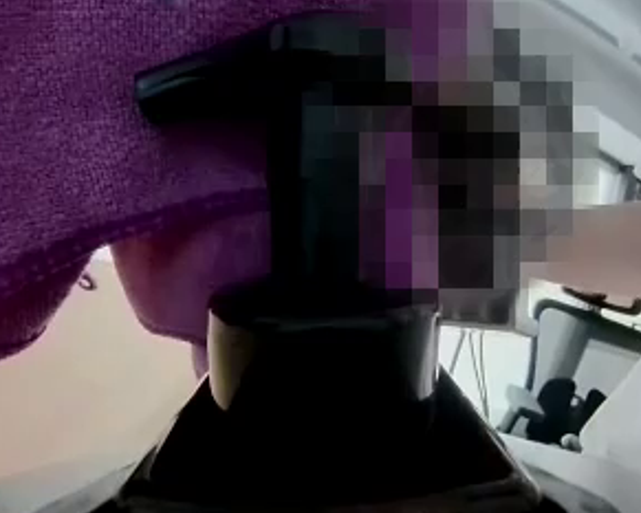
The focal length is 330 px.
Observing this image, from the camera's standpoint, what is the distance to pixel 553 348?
4.229ft

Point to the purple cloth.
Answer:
(106,40)

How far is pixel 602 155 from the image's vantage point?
1.36 m

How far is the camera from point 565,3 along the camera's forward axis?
2.829 ft

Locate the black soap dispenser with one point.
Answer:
[335,417]

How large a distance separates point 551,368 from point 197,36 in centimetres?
172.5

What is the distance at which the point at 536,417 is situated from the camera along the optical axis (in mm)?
675

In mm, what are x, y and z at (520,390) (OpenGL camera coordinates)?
(596, -393, -860)

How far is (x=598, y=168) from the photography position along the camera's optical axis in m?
1.37

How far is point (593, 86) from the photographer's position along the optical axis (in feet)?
3.45

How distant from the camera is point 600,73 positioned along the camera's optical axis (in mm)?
1034

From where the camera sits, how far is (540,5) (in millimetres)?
935

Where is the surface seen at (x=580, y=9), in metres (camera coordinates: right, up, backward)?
(0.908, 0.877, -0.848)
